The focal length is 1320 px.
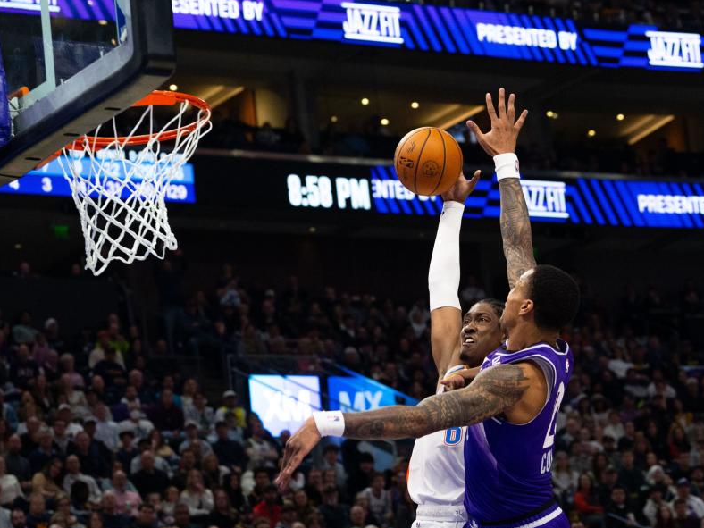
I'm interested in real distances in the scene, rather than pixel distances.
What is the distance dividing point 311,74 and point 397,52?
203 centimetres

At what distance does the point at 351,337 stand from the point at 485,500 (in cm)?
1405

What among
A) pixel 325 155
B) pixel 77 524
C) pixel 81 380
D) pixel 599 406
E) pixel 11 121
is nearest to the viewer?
pixel 11 121

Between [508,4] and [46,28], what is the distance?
18265mm

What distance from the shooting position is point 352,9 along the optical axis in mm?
21150

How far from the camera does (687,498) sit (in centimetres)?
1464

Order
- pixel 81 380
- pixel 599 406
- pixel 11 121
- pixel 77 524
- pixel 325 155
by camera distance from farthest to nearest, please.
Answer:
pixel 325 155
pixel 599 406
pixel 81 380
pixel 77 524
pixel 11 121

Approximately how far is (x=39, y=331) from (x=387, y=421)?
45.2 ft

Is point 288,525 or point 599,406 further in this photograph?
point 599,406

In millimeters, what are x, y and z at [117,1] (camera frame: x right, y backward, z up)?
(-902, -5044, 1010)

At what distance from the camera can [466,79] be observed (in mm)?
25055

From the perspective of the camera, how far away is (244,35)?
20.4 metres

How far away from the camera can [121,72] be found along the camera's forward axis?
4976 millimetres

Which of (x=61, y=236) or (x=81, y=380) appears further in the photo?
(x=61, y=236)

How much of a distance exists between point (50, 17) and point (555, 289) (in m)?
2.55

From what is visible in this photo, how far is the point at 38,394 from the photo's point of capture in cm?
1315

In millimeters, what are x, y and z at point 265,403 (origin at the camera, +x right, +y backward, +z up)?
(-995, -15190, -1608)

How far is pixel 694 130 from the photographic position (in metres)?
28.1

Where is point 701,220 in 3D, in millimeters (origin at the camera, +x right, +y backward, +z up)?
(6219, -23540, 779)

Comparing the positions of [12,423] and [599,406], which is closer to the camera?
[12,423]

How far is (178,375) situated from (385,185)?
6.31 m

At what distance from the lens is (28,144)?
5.42 metres

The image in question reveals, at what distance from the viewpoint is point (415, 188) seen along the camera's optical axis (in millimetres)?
5770
